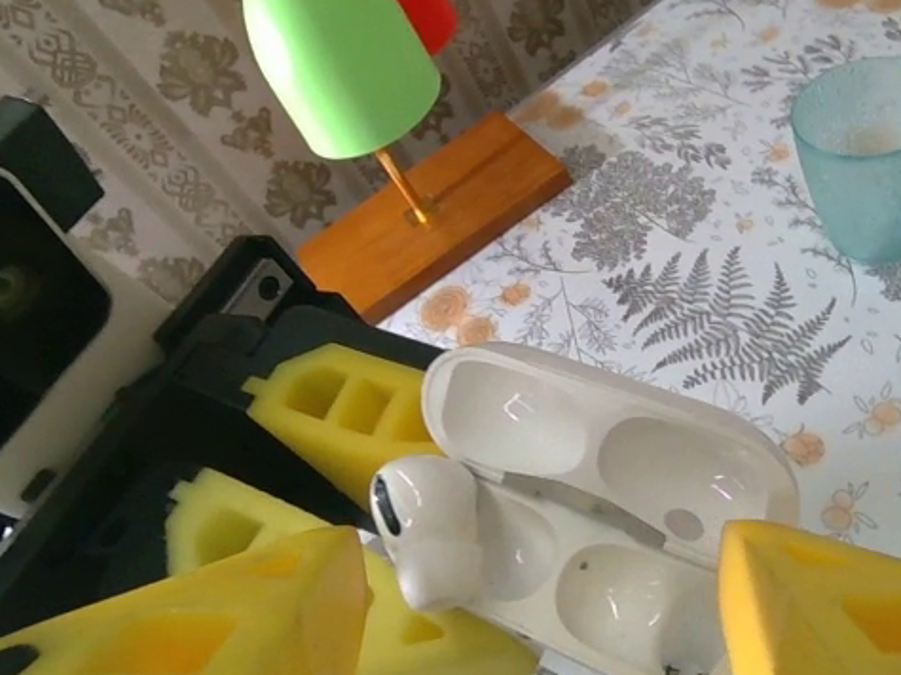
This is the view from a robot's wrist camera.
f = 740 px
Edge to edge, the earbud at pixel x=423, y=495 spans 1.5 cm.
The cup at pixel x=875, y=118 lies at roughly 40.8 cm from the camera.
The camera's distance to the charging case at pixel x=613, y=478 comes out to 10.8 cm.
